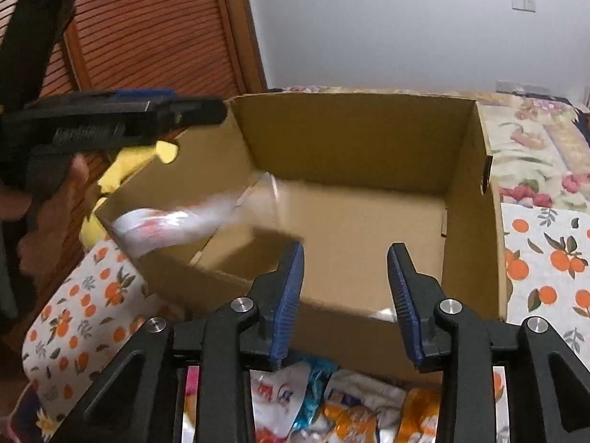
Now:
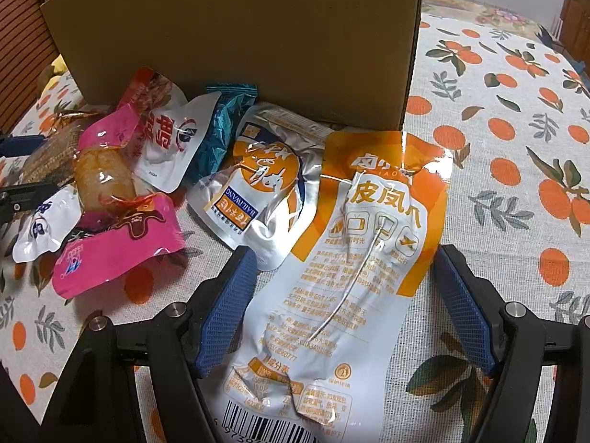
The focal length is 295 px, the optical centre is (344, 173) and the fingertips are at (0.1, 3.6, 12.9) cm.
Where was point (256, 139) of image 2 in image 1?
[342, 403]
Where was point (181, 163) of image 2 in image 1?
[286, 418]
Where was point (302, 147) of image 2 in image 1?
[377, 405]
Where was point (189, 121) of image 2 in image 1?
[285, 384]
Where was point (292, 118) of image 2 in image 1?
[368, 382]
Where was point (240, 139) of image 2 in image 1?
[330, 404]
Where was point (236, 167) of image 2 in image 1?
[331, 429]
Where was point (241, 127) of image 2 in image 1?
[328, 391]
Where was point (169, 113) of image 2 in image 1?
[266, 375]
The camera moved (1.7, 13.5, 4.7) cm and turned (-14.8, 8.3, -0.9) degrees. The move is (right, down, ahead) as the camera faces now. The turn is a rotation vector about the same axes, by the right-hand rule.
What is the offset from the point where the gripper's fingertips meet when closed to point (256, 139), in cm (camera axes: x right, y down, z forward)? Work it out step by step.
In image 1: (342, 403)
Lens distortion: too large to triangulate
Estimated depth: about 14.9 cm
Right of the camera: about -4.6 cm
Down from the camera: about -1.8 cm
From the fingertips = (right, down, depth) - fingertips = (-4.6, -1.8, 14.9) - (0.1, 3.6, 12.9) = (-4.7, -5.4, 2.0) cm
Between the fingers? no
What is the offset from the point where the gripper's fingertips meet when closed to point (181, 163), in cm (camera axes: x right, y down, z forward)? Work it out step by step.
In image 1: (286, 418)
Lens distortion: too large to triangulate
Estimated depth: about 13.9 cm
Right of the camera: about -8.6 cm
Down from the camera: about -0.5 cm
From the fingertips = (right, down, depth) - fingertips = (-8.6, -0.5, 13.9) - (0.1, 3.6, 12.9) = (-8.7, -4.1, 1.0) cm
Between the fingers? no
